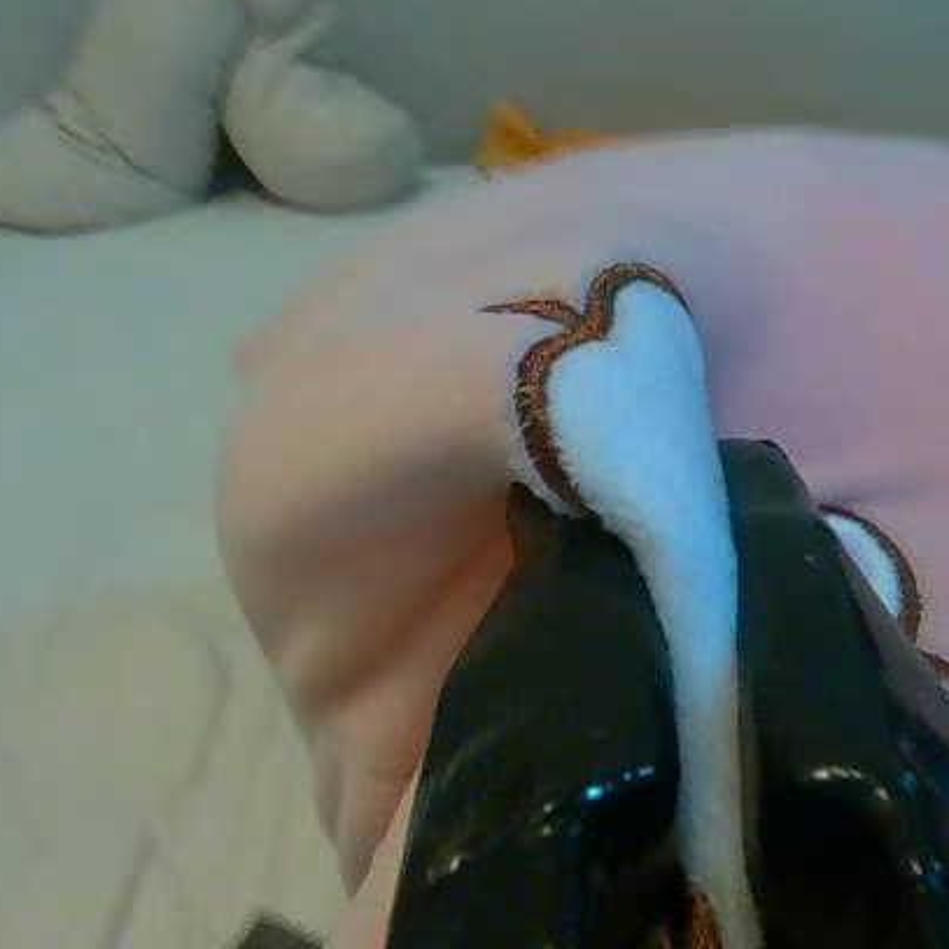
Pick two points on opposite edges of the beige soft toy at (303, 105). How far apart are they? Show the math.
Real size: about 20.4 cm
Opposite edges: (255, 38), (372, 203)
Size in pixels = sqrt((372 - 255)^2 + (203 - 38)^2) = 202 px
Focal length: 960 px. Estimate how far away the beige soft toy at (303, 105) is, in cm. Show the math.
Depth = focal length * real size / size in pixels = 960 * 20.4 / 202 = 97.0 cm
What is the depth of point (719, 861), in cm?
6.0
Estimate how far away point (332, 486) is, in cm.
9.8
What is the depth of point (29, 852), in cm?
33.4
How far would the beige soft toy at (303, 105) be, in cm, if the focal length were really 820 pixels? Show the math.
Depth = focal length * real size / size in pixels = 820 * 20.4 / 202 = 82.8 cm
